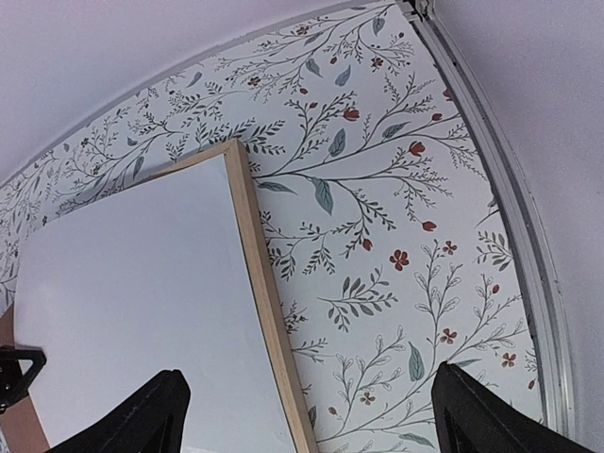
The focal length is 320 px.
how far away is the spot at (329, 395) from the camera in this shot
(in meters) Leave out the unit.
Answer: 0.255
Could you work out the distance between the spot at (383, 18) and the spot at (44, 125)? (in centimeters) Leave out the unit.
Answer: 56.8
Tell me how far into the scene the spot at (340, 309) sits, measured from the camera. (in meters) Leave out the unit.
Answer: 0.270
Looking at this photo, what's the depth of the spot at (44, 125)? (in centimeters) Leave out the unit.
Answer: 42.3
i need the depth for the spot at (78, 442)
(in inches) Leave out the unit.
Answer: 1.9
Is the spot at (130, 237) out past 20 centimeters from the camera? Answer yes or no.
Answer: Yes.
